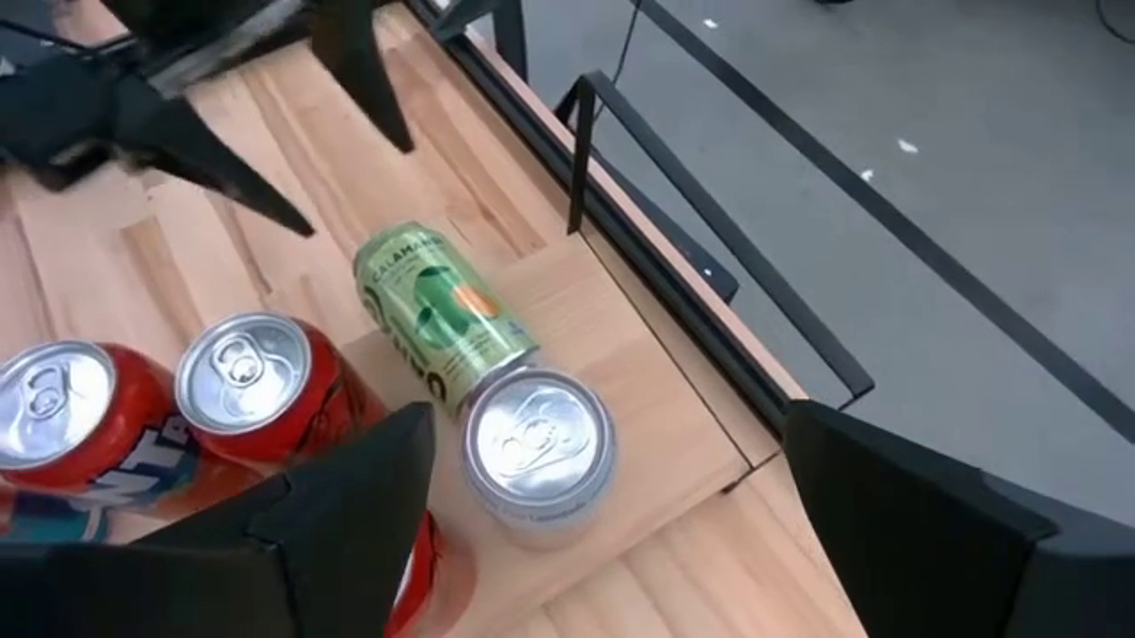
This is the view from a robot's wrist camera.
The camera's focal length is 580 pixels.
> If a robot asked for the item further left, in the camera's view, chose wrongly, which did it take, the silver lid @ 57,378 or the silver can @ 538,458?
The silver can
> If the image were rotated 180 degrees in its own plane, which side of the silver lid would the silver can @ 538,458 be on, right or left?
Left
> Turn this picture through a half turn: is the red can @ 100,449 then on the left or right of it?
Right
> If you ran np.fliplr on the photo, which side would the red can @ 100,449 appear on, left or right?
Right
